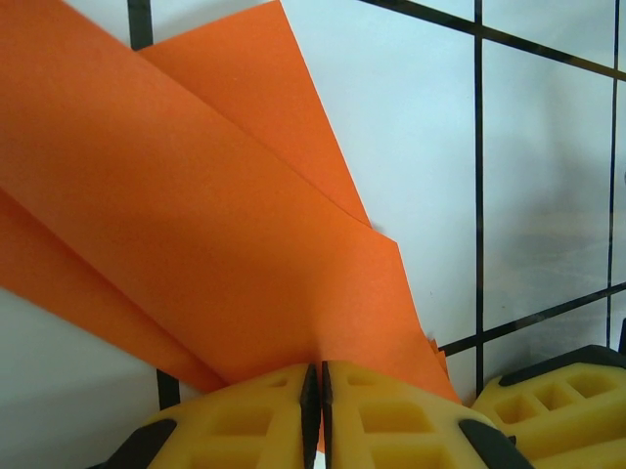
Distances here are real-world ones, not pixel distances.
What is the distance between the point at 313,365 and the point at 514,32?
0.129 metres

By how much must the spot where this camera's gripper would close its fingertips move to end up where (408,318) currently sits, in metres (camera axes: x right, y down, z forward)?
(0.025, -0.012, 0.010)

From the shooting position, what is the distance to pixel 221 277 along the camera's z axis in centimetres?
7.5

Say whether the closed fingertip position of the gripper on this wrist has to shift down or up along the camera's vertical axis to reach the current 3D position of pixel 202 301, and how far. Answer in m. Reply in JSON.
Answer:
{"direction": "up", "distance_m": 0.022}

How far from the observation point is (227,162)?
7.3 centimetres

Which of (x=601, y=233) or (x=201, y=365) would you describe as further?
(x=601, y=233)

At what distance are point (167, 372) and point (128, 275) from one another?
22 millimetres

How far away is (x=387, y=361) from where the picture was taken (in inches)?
3.96

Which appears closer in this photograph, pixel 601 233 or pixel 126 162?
pixel 126 162

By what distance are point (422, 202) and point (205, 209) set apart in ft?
0.214

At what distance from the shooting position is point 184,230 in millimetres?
70

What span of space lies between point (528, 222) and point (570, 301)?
0.049 meters

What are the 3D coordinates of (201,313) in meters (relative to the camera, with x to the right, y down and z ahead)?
(-0.021, 0.015, 0.074)

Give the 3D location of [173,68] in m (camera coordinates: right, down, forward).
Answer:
(-0.025, -0.031, 0.070)

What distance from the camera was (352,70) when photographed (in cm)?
9.6

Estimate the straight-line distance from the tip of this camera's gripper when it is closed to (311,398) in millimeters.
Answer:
15

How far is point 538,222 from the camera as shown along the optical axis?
145 mm

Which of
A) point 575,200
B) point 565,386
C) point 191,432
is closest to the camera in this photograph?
point 191,432

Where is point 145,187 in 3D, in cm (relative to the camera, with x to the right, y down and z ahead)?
(-2.8, -0.9, 6.6)

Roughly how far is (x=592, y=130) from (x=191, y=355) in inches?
7.20

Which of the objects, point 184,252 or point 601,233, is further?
point 601,233

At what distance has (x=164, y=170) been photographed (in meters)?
0.067

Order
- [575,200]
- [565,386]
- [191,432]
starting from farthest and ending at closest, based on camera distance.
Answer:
[575,200], [565,386], [191,432]

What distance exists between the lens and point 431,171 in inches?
4.45

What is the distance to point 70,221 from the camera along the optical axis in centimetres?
6.1

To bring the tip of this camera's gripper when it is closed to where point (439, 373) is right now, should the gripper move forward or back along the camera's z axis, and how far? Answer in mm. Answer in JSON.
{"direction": "forward", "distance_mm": 19}

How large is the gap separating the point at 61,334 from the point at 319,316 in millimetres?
50
